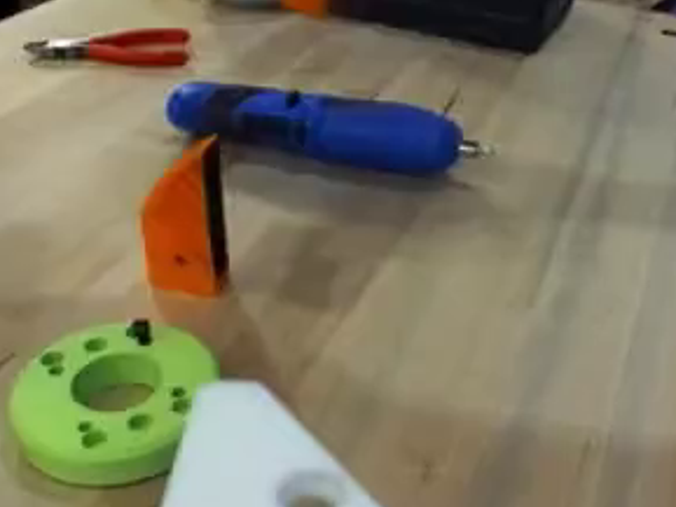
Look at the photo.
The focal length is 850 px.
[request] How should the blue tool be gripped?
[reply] Around its body, not the tip
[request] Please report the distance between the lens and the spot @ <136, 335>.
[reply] Roughly 15.9 in.
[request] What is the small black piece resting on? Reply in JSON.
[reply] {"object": "small black piece", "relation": "on", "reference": "green ring with holes"}
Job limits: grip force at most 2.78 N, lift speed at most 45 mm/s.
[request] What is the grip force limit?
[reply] 2.78 N
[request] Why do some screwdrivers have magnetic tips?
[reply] A magnetic tip helps hold steel screws in place while they are being driven.
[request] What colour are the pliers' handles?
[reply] The pliers' handles are red.
